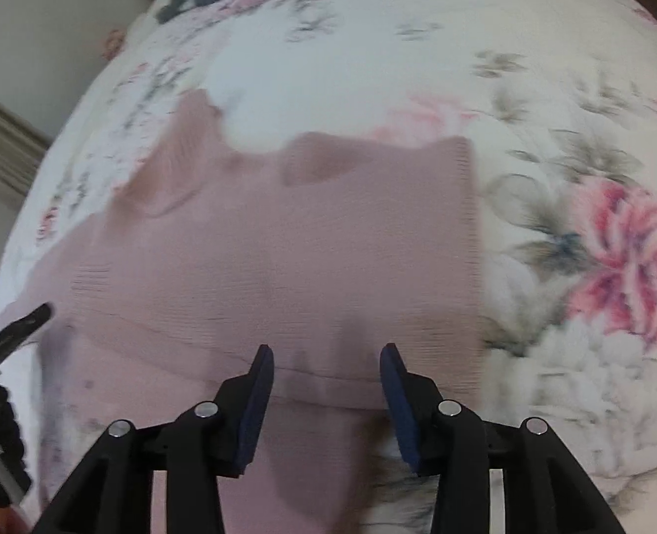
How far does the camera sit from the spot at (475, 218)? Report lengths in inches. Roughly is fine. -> 6 in
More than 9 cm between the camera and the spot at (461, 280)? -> yes
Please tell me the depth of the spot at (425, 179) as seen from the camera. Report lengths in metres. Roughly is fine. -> 0.17 m
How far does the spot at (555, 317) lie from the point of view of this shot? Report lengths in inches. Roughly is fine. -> 5 in
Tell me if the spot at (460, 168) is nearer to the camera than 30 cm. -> yes
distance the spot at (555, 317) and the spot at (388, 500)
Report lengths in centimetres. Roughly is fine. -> 12 cm
